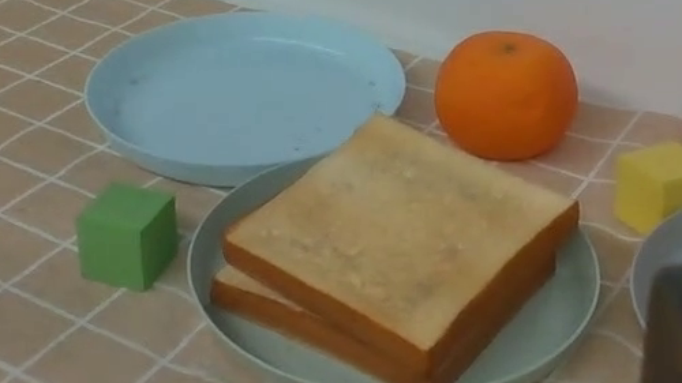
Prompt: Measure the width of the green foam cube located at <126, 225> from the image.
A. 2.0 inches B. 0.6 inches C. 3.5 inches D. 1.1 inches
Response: A

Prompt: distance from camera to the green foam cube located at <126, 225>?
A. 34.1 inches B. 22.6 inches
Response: B

